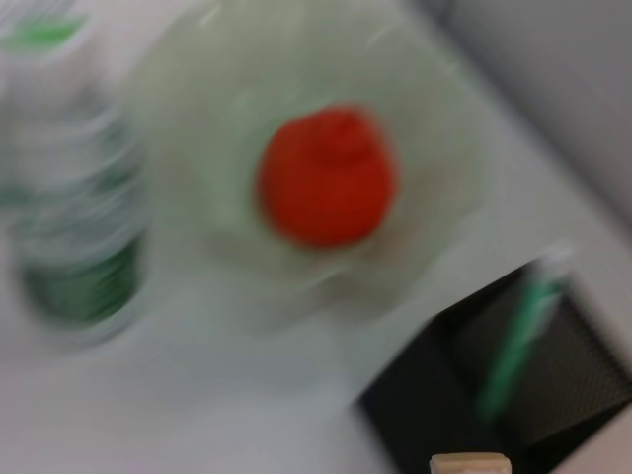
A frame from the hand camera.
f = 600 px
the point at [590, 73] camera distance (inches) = 18.1
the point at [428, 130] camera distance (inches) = 17.5
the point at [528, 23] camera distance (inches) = 18.3
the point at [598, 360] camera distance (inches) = 11.1
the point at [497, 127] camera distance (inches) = 19.1
